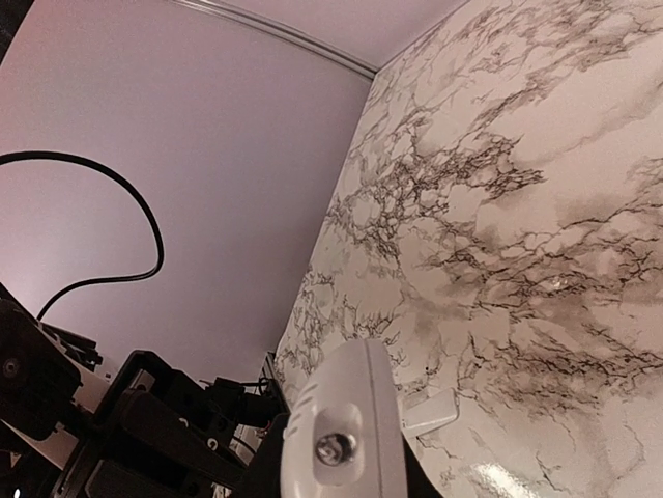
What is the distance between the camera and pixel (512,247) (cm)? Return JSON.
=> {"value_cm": 24.8}
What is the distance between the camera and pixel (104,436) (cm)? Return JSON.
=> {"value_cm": 11.6}
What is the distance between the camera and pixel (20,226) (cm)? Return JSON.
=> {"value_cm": 62.5}
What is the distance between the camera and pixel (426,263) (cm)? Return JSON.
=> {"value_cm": 35.4}
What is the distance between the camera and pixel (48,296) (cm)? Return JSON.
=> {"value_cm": 65.8}
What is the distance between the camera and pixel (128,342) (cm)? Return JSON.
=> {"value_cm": 71.8}
